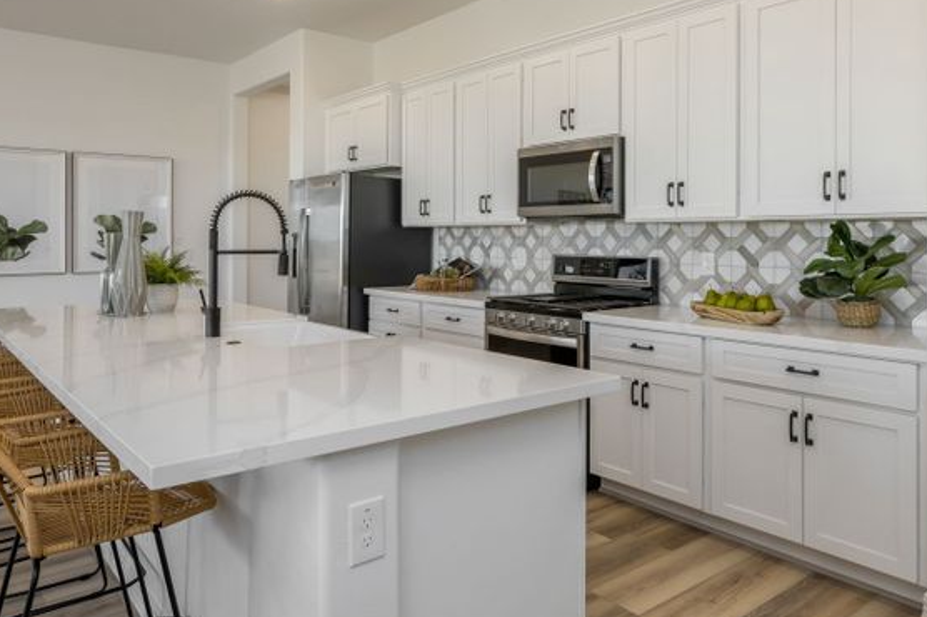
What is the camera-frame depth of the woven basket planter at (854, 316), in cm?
283.6
